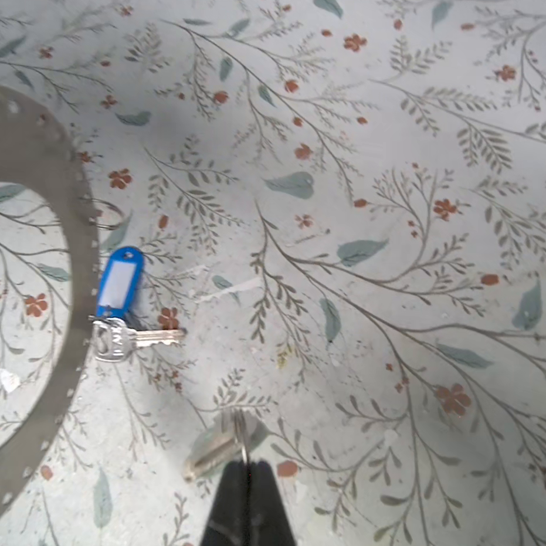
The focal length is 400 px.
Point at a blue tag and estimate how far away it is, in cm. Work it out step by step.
Location: (126, 261)
Opposite edges: (107, 317), (131, 247)
Size in pixels = √((131 − 107)² + (317 − 247)²) = 74 px
True size ≈ 4.2 cm
Distance = focal length × true size ÷ size in pixels = 400 × 4.2 ÷ 74 = 22.7 cm
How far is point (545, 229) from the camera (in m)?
0.23
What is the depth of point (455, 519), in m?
0.19
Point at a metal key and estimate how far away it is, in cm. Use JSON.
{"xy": [115, 337], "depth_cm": 23.8}
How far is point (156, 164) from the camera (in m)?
0.28
